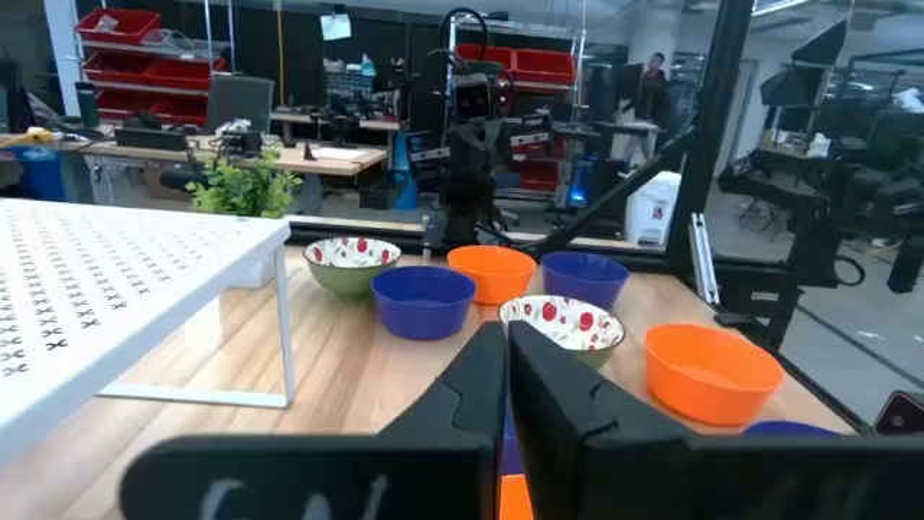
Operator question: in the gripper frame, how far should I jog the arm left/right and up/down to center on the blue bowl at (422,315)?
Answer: left 57 millimeters, down 162 millimeters
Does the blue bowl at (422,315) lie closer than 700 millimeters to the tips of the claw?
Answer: yes
